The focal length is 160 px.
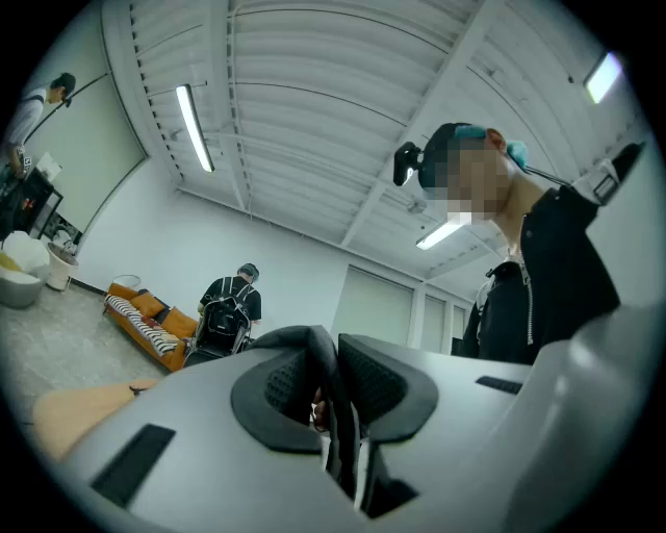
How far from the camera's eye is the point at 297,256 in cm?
254.2

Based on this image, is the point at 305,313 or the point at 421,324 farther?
the point at 421,324

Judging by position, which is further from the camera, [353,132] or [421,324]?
[421,324]

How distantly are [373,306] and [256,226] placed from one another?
2.480 meters

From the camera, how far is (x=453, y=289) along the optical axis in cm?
291.9

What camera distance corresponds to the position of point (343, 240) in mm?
2494

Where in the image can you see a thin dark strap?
[324, 360]

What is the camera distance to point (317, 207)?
2.243 metres

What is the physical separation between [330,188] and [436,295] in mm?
3037

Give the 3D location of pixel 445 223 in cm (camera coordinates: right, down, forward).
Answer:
(120.4, -40.9, 141.1)

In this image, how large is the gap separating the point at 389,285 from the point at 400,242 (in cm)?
93.0

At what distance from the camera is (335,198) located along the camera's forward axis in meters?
2.001

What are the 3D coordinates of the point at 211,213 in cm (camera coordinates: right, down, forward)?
(-222.3, -89.9, 244.3)

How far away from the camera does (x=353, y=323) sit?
95.83 inches

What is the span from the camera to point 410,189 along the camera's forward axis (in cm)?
152.6

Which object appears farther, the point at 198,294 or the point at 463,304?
the point at 463,304

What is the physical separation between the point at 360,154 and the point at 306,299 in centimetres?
200.9

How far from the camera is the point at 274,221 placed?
2511 mm
